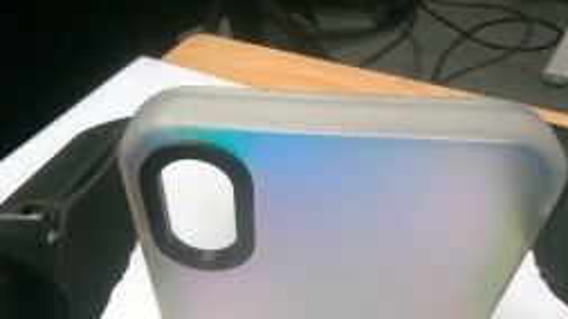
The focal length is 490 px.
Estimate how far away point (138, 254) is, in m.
0.394
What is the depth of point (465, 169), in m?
0.071
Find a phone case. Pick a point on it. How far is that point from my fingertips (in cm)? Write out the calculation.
Where the fingertips would meet: pixel (316, 149), depth ≈ 11.2 cm
Phone case: pixel (328, 284), depth ≈ 8.6 cm
Forward = object depth - fingertip depth = 8.6 - 11.2 = -2.6 cm
Right of the fingertips ≈ 0.0 cm
Down from the fingertips ≈ 2.2 cm
Total distance = √(forward² + right² + down²) = √((-2.6)² + 0.0² + 2.2²) = 3.4 cm
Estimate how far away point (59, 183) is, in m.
0.073
